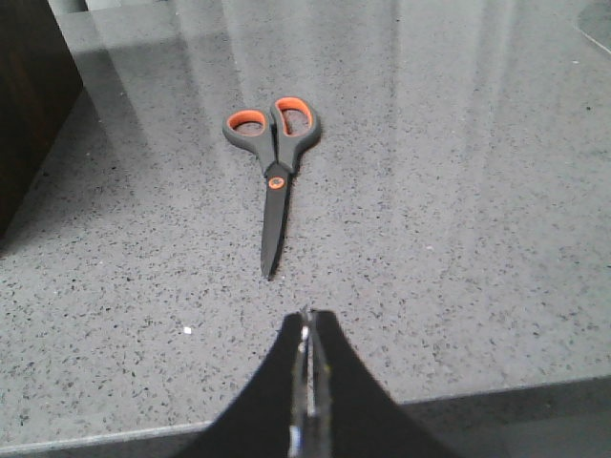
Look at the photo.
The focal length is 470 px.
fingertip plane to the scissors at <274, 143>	0.27 meters.
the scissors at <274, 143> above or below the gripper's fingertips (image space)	Above.
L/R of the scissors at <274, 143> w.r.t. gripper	Left.
